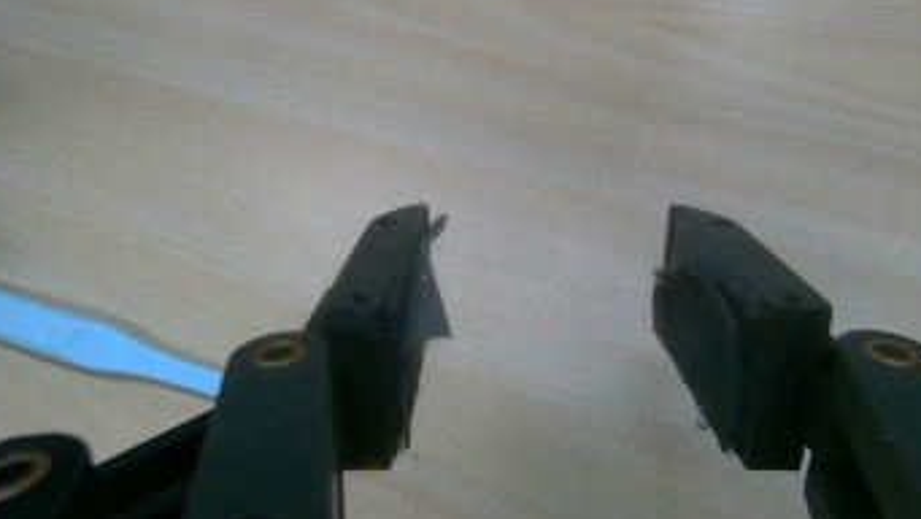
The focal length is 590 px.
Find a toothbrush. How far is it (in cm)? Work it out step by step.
Location: (58, 339)
Edges: (60, 360), (75, 314)
Span in the image = sqrt((75 - 60)^2 + (360 - 314)^2) = 48 px
Actual span ≈ 1.3 cm
Distance = focal length * actual span / span in the image = 590 * 1.3 / 48 = 16.0 cm
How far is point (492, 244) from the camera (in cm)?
15.9
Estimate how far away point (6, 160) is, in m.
0.208
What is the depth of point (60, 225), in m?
0.190
